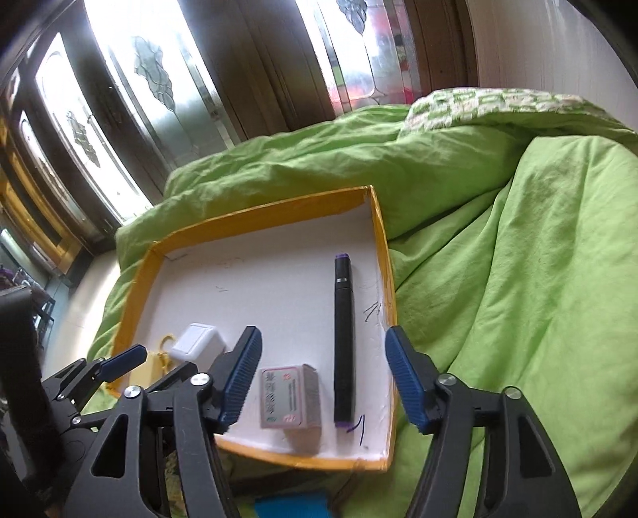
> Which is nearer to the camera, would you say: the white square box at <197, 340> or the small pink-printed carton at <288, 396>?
the small pink-printed carton
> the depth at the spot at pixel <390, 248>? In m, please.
0.234 meters
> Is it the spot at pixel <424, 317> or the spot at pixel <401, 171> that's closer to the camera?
the spot at pixel <424, 317>
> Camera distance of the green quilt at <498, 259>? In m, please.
0.154 meters
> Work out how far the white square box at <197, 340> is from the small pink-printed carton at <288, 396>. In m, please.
0.103 meters
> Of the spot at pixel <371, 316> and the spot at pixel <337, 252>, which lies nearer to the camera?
the spot at pixel <371, 316>
